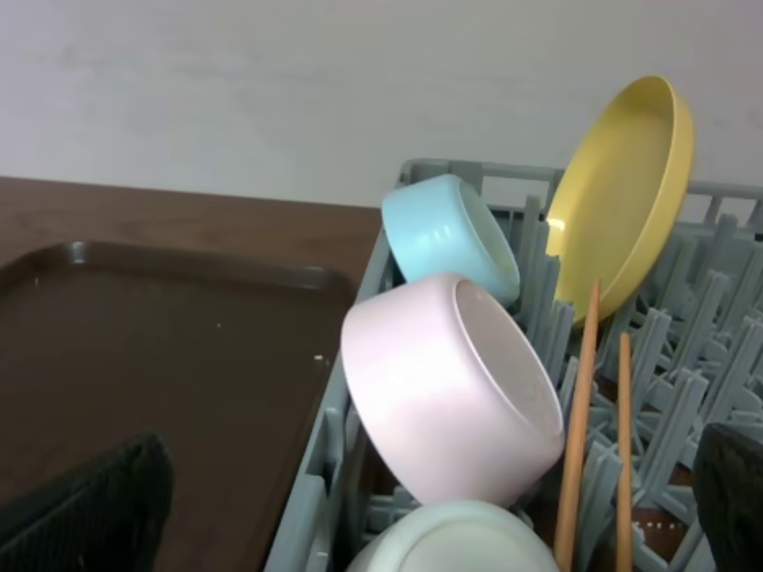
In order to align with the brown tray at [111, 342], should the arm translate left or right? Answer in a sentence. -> Horizontally, the brown tray at [111, 342] is offset from the gripper to the left.
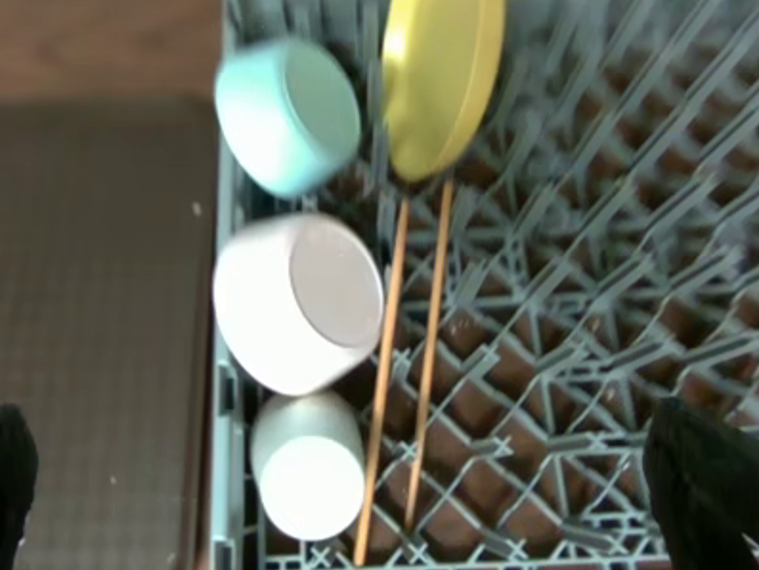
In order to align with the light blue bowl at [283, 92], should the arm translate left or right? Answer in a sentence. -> Horizontally, the light blue bowl at [283, 92] is offset from the gripper to the left.
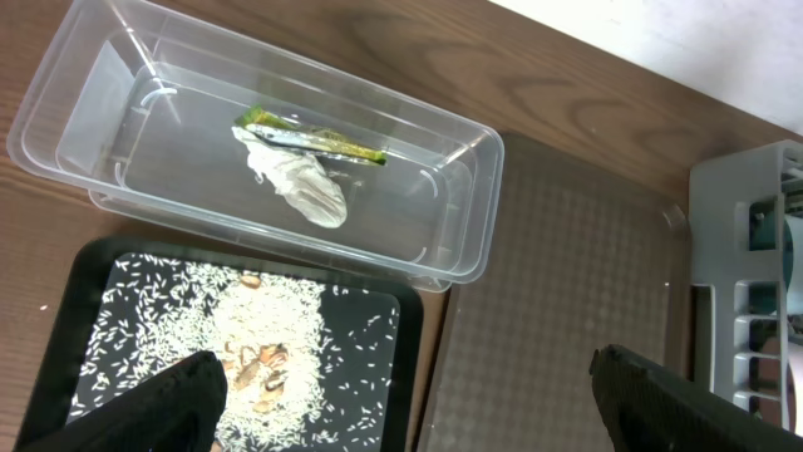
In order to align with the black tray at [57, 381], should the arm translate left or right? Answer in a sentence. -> Horizontally, the black tray at [57, 381] is offset from the gripper to the left.
